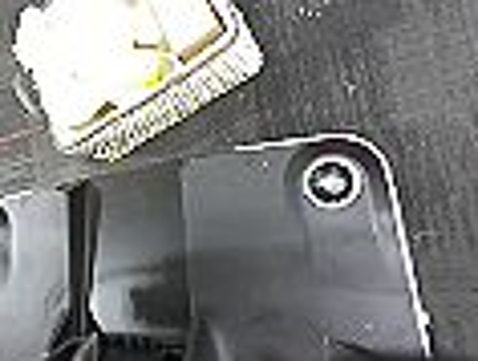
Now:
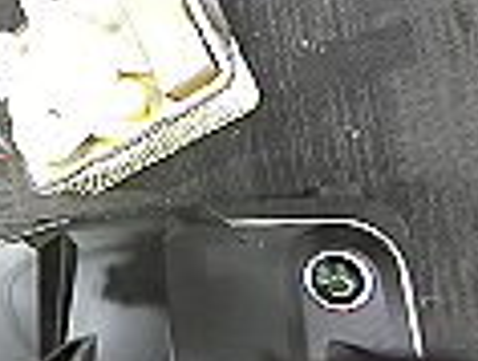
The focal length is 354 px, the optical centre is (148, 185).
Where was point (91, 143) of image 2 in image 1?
[107, 111]
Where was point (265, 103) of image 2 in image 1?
[268, 67]
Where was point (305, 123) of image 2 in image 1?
[305, 83]
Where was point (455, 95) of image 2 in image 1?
[440, 47]
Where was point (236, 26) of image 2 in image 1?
[241, 0]
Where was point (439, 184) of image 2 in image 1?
[428, 128]
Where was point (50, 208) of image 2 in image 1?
[70, 176]
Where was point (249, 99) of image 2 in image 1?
[253, 59]
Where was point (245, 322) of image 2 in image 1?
[253, 231]
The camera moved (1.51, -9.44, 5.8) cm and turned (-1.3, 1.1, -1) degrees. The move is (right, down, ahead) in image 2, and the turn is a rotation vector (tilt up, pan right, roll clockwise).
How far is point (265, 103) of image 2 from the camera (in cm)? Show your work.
In image 1: (268, 67)
Lens distortion: small
Corrected for the turn = (268, 67) rotated by (1.3, -1.1, 1) degrees = (263, 61)
Parallax in y = 61 − 103 = -42 px
Pixels from centre = 61 − 185 = -124 px
Depth = (focal length × move down − pixels from centre × move ahead) ÷ parallax = (354 × (-9.44) − (-124) × 5.8) ÷ (-42) = (-3341.76 − (-719.2)) ÷ (-42) = -2622.56 ÷ (-42) = 62.4 cm
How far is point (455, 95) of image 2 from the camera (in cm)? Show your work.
In image 1: (440, 47)
Lens distortion: small
Corrected for the turn = (440, 47) rotated by (1.3, -1.1, 1) degrees = (434, 45)
Parallax in y = 45 − 95 = -50 px
Pixels from centre = 45 − 185 = -140 px
Depth = (focal length × move down − pixels from centre × move ahead) ÷ parallax = (354 × (-9.44) − (-140) × 5.8) ÷ (-50) = (-3341.76 − (-812)) ÷ (-50) = -2529.76 ÷ (-50) = 50.6 cm
